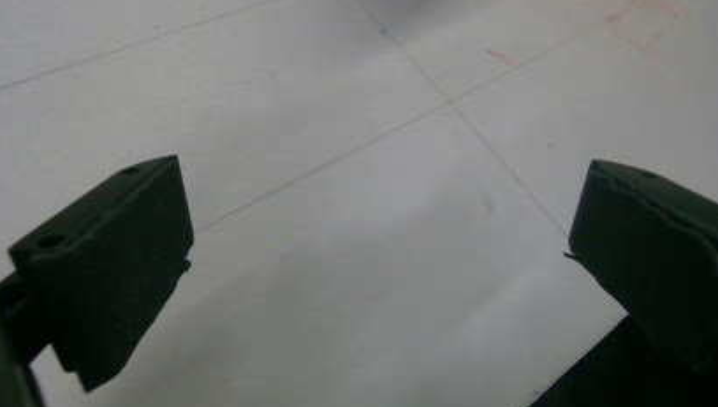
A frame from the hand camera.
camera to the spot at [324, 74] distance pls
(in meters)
I'd say 0.163 meters.
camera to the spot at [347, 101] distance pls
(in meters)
I'd say 0.159 meters.
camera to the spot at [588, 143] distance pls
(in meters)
I'd say 0.165 meters.
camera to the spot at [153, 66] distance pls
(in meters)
I'd say 0.154 meters.
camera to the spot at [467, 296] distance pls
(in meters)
I'd say 0.129 meters.
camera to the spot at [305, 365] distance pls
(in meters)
I'd say 0.112 meters.
